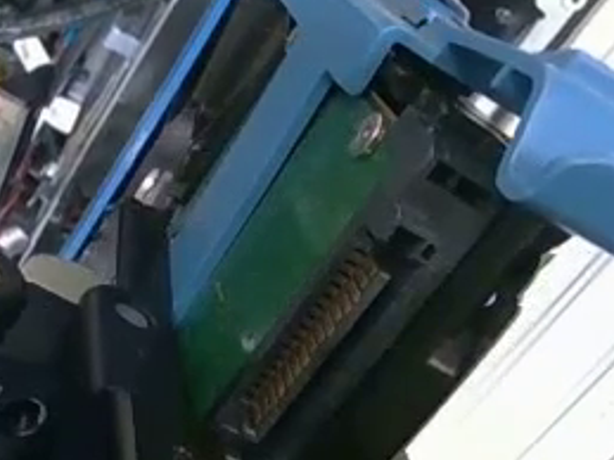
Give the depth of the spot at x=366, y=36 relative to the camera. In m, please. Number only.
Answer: 0.119
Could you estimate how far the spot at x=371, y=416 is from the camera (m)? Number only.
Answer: 0.111
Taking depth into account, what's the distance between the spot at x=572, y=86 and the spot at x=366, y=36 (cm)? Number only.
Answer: 2.8
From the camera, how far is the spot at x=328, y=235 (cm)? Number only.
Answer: 10.9
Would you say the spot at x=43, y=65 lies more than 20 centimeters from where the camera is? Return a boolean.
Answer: true
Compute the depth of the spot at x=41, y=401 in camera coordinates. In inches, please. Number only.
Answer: 4.1
